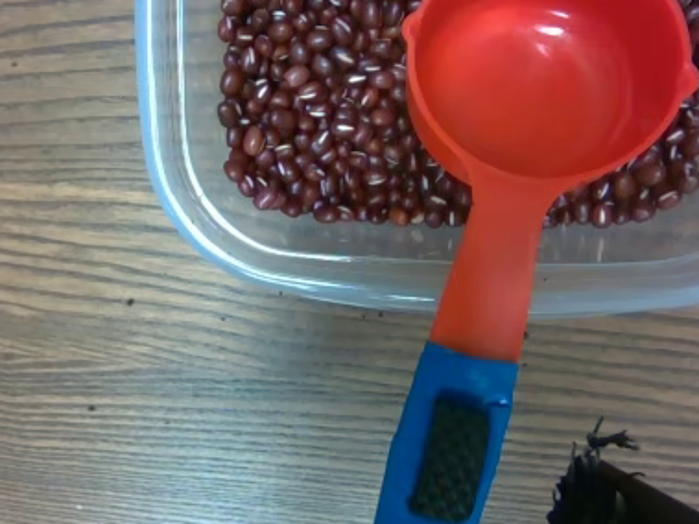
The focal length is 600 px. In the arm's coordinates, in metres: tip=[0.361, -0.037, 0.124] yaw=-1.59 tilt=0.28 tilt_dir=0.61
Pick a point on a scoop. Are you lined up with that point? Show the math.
Scoop: pixel (554, 74)
Where the gripper would land: (332, 287)
Offset right in the image ≈ 0.060 m
Offset up in the image ≈ 0.071 m
Image right, in the arm's axes = (cos(yaw), sin(yaw)) = (cos(-1.59), sin(-1.59)) = (-0.019, -1.000)
Image up, in the arm's axes = (-sin(yaw), cos(yaw)) = (1.000, -0.019)
Move = offset right * image right + offset up * image up = 0.060 * (-0.019, -1.000) + 0.071 * (1.000, -0.019) = (0.070, -0.061) m
New position = tip + move = (0.361, -0.037) + (0.070, -0.061) = (0.431, -0.098) m
Distance to move = sqrt(0.070^2 + (-0.061)^2) = 0.093 m
Lined up (within 0.02 m)? 0.093 >= 0.02, so no
